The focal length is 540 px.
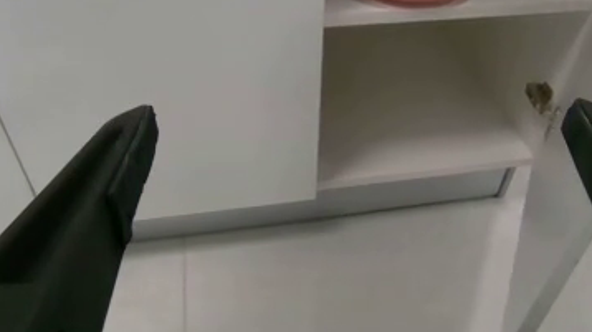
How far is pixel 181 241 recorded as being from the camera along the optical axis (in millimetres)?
899

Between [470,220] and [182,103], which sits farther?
[470,220]

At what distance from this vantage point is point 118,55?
629 mm

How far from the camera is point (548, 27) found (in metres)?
0.79

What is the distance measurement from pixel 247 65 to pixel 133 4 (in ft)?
0.48

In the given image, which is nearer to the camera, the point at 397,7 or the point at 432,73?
the point at 397,7

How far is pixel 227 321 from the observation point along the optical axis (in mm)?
802

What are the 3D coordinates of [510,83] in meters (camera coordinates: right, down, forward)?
(0.373, -0.144, 0.916)

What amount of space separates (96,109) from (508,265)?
67.0 centimetres

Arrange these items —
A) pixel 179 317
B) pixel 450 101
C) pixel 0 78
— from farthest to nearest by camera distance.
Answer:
pixel 450 101 → pixel 179 317 → pixel 0 78

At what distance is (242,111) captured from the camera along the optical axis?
71.0cm

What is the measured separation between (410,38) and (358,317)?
22.88 inches

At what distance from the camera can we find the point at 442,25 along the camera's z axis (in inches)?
43.84

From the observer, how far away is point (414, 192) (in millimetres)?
944

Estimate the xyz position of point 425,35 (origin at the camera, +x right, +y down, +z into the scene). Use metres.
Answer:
(0.267, -0.269, 1.091)

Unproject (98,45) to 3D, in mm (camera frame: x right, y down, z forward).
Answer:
(-221, -136, 615)

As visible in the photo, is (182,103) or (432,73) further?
(432,73)

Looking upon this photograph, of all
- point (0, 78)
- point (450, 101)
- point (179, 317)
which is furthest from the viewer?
point (450, 101)

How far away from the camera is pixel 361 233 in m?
0.92

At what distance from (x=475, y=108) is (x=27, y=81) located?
0.72 metres

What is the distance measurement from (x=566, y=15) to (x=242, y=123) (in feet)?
1.61

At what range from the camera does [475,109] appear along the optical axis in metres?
0.96

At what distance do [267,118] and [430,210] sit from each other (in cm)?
38.8
